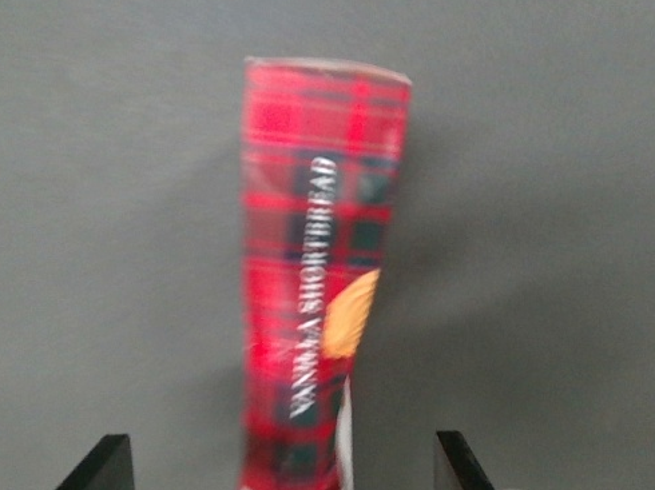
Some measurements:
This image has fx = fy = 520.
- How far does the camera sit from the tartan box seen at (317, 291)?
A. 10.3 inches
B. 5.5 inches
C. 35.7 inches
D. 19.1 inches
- B
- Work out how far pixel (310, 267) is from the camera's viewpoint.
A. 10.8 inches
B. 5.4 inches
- B
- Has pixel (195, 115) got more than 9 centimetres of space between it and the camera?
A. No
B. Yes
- B
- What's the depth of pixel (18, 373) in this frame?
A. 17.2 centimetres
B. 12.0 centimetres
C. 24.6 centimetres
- C
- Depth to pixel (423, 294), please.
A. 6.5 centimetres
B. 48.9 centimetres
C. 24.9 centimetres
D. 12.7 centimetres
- C
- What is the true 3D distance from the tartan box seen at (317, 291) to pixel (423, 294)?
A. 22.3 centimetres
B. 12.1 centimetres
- B
